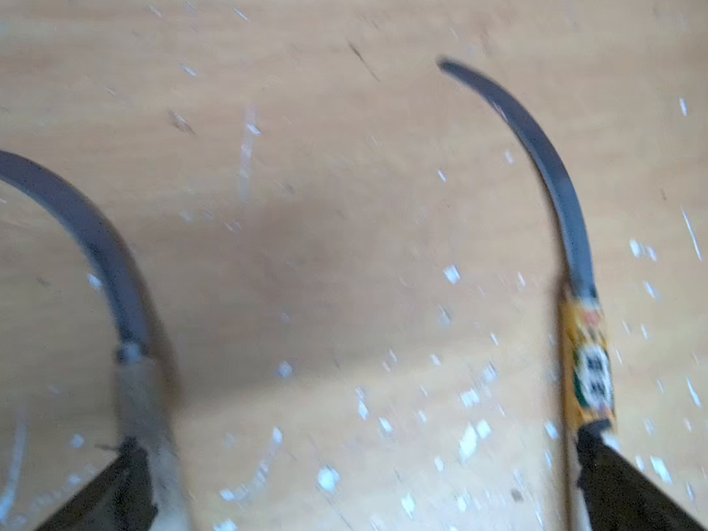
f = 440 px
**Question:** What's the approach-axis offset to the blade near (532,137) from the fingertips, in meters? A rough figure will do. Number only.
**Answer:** 0.21

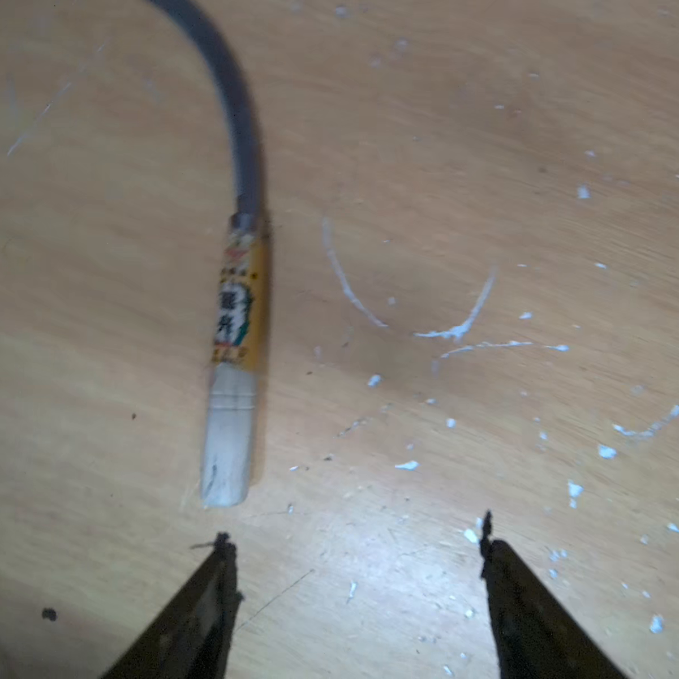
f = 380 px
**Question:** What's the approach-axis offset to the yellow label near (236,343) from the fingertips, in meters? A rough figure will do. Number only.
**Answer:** 0.11

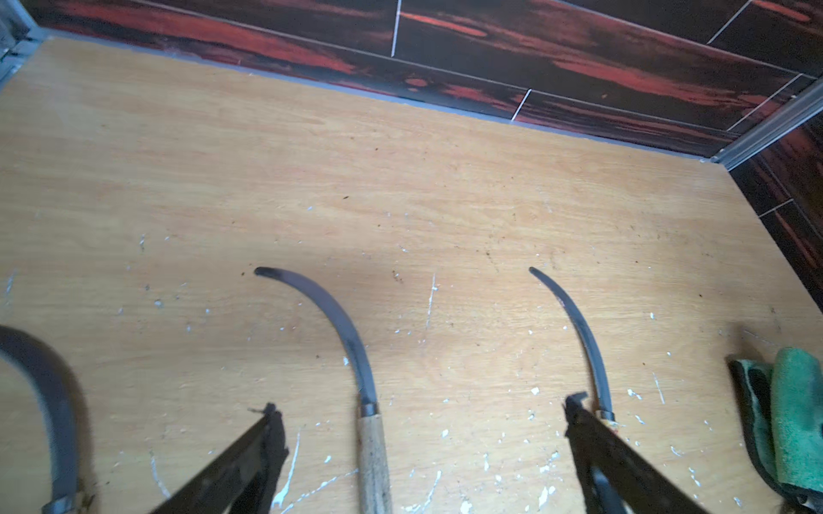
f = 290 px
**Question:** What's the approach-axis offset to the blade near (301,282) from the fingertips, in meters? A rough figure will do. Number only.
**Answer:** 0.18

